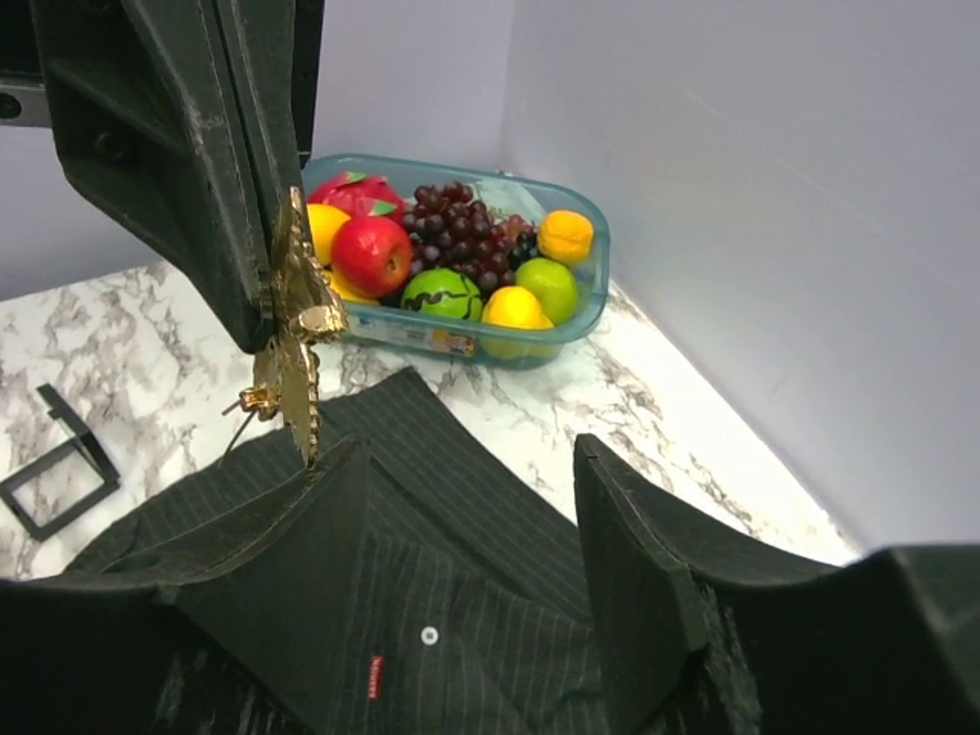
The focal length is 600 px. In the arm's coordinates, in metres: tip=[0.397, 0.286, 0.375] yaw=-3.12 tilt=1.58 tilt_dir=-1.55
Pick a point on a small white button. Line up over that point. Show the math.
Small white button: pixel (429, 633)
Going straight down, the gripper lands at: (430, 727)
Error right in the picture ≈ -0.004 m
Error up in the picture ≈ 0.051 m
Picture right, in the arm's axes = (cos(yaw), sin(yaw)) = (cos(-3.12), sin(-3.12)) = (-1.000, -0.022)
Picture up, in the arm's axes = (-sin(yaw), cos(yaw)) = (0.022, -1.000)
Move = error right × picture right + error up × picture up = -0.004 × (-1.000, -0.022) + 0.051 × (0.022, -1.000) = (0.005, -0.051) m
Goal = tip + move = (0.397, 0.286) + (0.005, -0.051) = (0.402, 0.235) m
Distance to move = √(0.005² + (-0.051)²) = 0.051 m
Already lined up (within 0.02 m)? 0.051 ≥ 0.02, so no
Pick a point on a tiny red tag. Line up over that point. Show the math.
Tiny red tag: pixel (374, 677)
Going straight down, the gripper lands at: (430, 727)
Error right in the picture ≈ -0.038 m
Error up in the picture ≈ 0.018 m
Picture right, in the arm's axes = (cos(yaw), sin(yaw)) = (cos(-3.12), sin(-3.12)) = (-1.000, -0.022)
Picture up, in the arm's axes = (-sin(yaw), cos(yaw)) = (0.022, -1.000)
Move = error right × picture right + error up × picture up = -0.038 × (-1.000, -0.022) + 0.018 × (0.022, -1.000) = (0.038, -0.017) m
Goal = tip + move = (0.397, 0.286) + (0.038, -0.017) = (0.435, 0.269) m
Distance to move = √(0.038² + (-0.017)²) = 0.042 m
Already lined up (within 0.02 m)? 0.042 ≥ 0.02, so no
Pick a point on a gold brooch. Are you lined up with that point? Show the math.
Gold brooch: pixel (291, 328)
Going straight down, the gripper lands at: (430, 727)
Error right in the picture ≈ -0.033 m
Error up in the picture ≈ -0.012 m (measured in the arm's xy plane; from this camera angle, the point appears above the landing spot)
Picture right, in the arm's axes = (cos(yaw), sin(yaw)) = (cos(-3.12), sin(-3.12)) = (-1.000, -0.022)
Picture up, in the arm's axes = (-sin(yaw), cos(yaw)) = (0.022, -1.000)
Move = error right × picture right + error up × picture up = -0.033 × (-1.000, -0.022) + (-0.012) × (0.022, -1.000) = (0.033, 0.013) m
Goal = tip + move = (0.397, 0.286) + (0.033, 0.013) = (0.430, 0.299) m
Distance to move = √(0.033² + 0.013²) = 0.035 m
Lined up (within 0.02 m)? 0.035 ≥ 0.02, so no
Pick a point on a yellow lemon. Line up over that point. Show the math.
Yellow lemon: pixel (518, 307)
Going straight down, the gripper lands at: (430, 727)
Error right in the picture ≈ 0.064 m
Error up in the picture ≈ 0.347 m
Picture right, in the arm's axes = (cos(yaw), sin(yaw)) = (cos(-3.12), sin(-3.12)) = (-1.000, -0.022)
Picture up, in the arm's axes = (-sin(yaw), cos(yaw)) = (0.022, -1.000)
Move = error right × picture right + error up × picture up = 0.064 × (-1.000, -0.022) + 0.347 × (0.022, -1.000) = (-0.056, -0.348) m
Goal = tip + move = (0.397, 0.286) + (-0.056, -0.348) = (0.341, -0.062) m
Distance to move = √((-0.056)² + (-0.348)²) = 0.352 m
Already lined up (within 0.02 m)? 0.352 ≥ 0.02, so no
